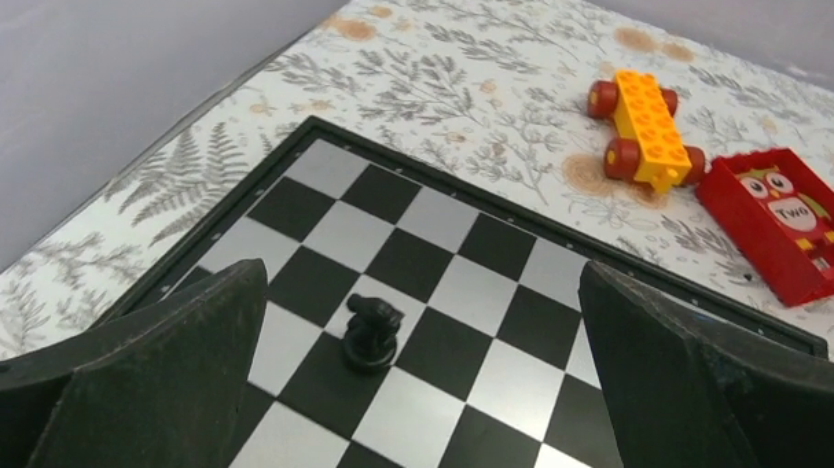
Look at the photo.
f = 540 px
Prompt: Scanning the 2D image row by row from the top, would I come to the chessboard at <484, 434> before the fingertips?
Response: no

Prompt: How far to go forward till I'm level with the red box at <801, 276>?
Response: 3.3 in

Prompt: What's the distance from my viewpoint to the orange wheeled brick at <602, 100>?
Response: 15.6 in

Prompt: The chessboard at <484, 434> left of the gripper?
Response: no

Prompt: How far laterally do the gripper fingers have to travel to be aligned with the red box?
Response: right: 8.4 in

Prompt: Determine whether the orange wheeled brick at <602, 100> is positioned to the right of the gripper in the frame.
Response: yes

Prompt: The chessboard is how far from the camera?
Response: 8.8 in

